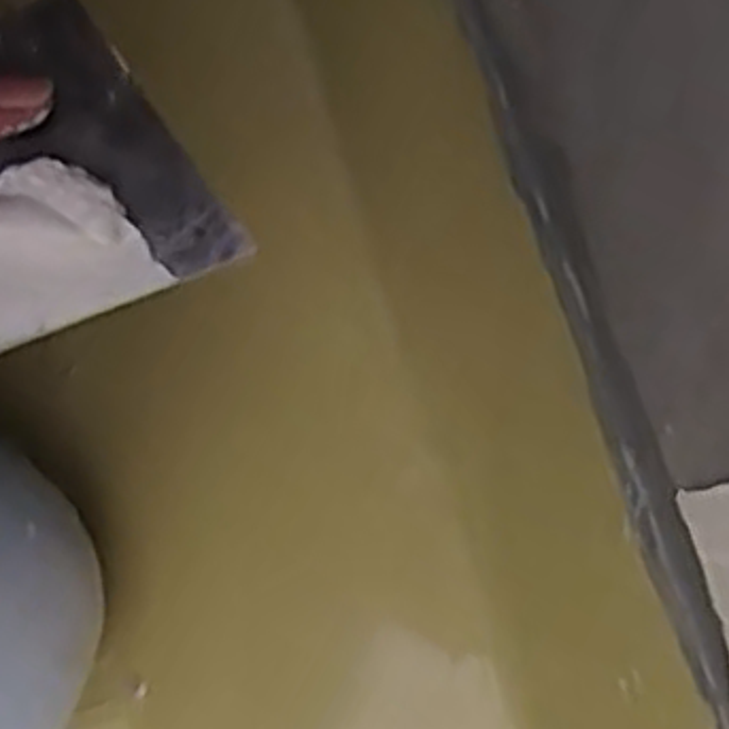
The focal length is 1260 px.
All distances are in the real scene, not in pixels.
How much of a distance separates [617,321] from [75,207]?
0.153 m

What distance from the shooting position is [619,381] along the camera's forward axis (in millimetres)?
349

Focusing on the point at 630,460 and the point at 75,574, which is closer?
the point at 630,460

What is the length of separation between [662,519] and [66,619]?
8.94 inches

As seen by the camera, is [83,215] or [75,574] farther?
[75,574]

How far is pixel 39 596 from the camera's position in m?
0.453

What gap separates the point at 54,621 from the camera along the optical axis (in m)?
0.455

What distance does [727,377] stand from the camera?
283 mm

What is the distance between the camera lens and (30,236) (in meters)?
0.351

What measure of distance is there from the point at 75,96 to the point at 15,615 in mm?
186

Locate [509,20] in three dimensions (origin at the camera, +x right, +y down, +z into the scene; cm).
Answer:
(4.3, -10.3, 37.4)

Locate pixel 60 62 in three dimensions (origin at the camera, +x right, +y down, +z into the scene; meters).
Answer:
(-0.092, -0.091, 0.374)

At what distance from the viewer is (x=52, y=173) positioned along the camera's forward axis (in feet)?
1.152

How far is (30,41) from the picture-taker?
0.374 m

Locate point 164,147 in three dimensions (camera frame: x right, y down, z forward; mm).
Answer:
(-60, -65, 371)

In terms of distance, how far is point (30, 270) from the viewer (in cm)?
35.2

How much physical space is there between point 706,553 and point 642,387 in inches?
1.75

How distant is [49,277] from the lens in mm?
352

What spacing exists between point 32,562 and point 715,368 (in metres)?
0.269

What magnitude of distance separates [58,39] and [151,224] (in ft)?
0.218
